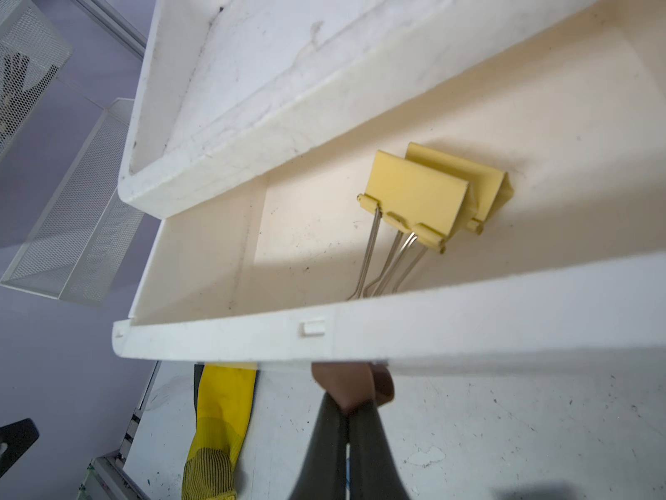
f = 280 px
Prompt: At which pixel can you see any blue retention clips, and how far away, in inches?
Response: no blue retention clips in this image

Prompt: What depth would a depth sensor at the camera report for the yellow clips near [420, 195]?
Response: 4.4 inches

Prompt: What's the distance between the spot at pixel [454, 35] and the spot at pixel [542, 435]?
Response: 10.3 inches

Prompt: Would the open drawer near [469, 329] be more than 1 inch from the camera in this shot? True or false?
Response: true

